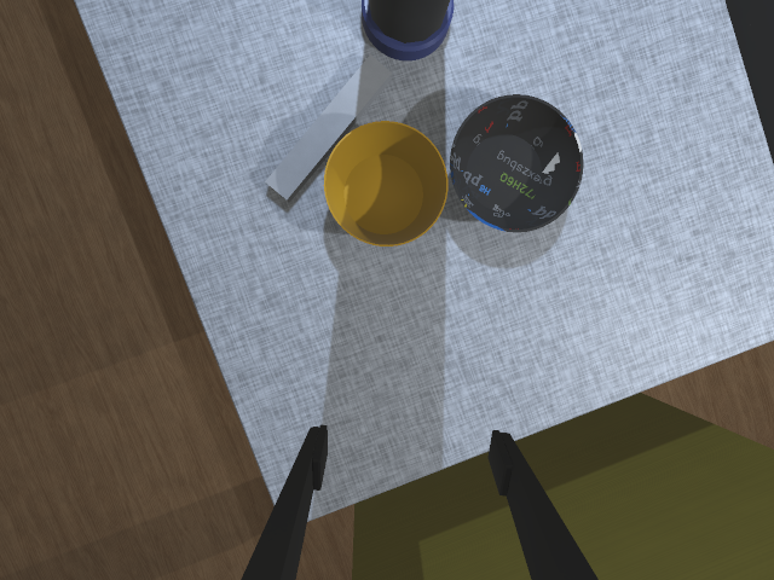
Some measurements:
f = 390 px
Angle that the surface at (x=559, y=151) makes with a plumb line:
35 deg
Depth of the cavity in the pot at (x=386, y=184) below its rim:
4.7cm
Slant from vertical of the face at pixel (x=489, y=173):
90 deg
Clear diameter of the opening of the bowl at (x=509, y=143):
12.3cm
